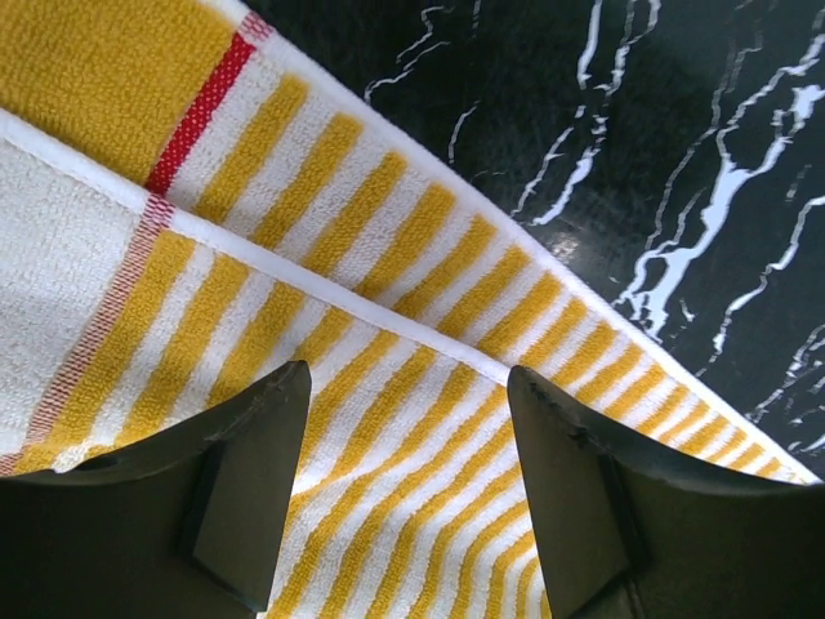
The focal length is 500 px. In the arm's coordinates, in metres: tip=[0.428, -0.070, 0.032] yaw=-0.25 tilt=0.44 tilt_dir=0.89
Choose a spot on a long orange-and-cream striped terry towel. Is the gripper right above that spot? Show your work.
Long orange-and-cream striped terry towel: at (293, 231)
Going straight down, the gripper lands at: (401, 358)
Error right in the picture ≈ -0.029 m
Error up in the picture ≈ 0.042 m
Picture right, in the arm's axes = (cos(yaw), sin(yaw)) = (cos(-0.25), sin(-0.25)) = (0.969, -0.247)
Picture up, in the arm's axes = (-sin(yaw), cos(yaw)) = (0.247, 0.969)
Move = error right × picture right + error up × picture up = -0.029 × (0.969, -0.247) + 0.042 × (0.247, 0.969) = (-0.018, 0.048) m
Target = tip + move = (0.428, -0.070) + (-0.018, 0.048) = (0.410, -0.022) m
Distance to move = √((-0.018)² + 0.048²) = 0.051 m
Lined up (within 0.02 m)? 0.051 ≥ 0.02, so no
